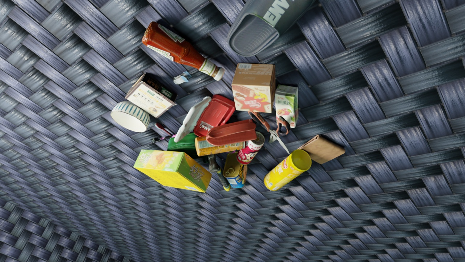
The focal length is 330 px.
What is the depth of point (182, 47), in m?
0.77
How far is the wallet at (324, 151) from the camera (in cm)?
102.2
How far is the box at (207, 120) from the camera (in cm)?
98.4
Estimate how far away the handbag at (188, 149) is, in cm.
112.2
